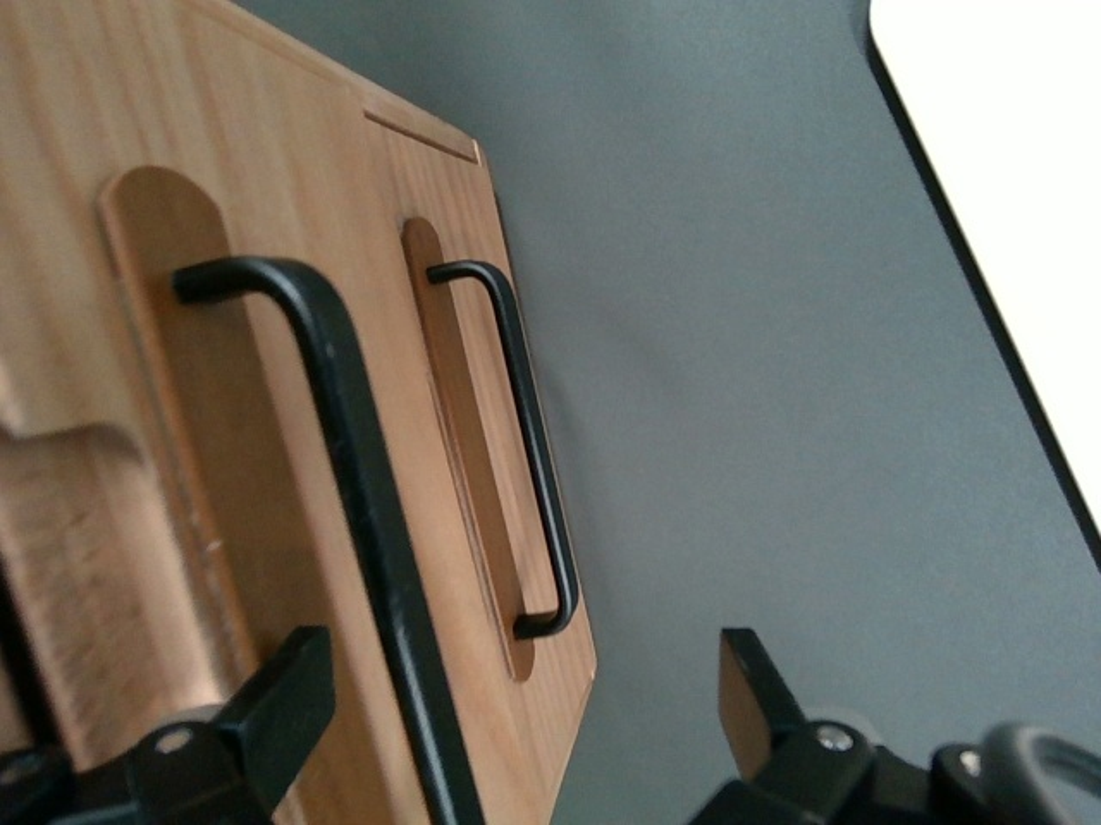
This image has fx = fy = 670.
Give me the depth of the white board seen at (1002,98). approx. 0.328m
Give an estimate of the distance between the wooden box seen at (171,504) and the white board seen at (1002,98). approx. 0.399m
